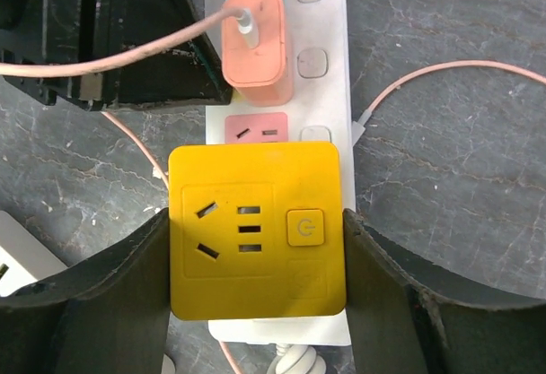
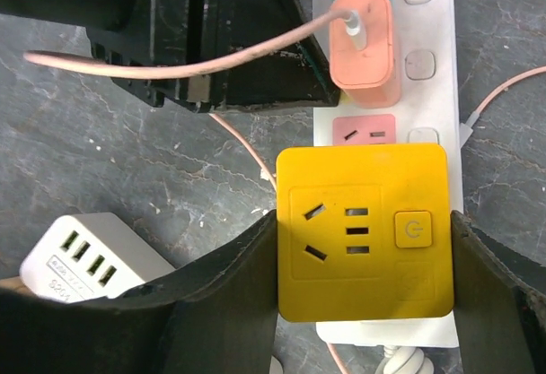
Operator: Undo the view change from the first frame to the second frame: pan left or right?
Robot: right
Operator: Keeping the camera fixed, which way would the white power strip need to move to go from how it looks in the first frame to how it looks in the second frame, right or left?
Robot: right
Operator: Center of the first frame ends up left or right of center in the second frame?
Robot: right
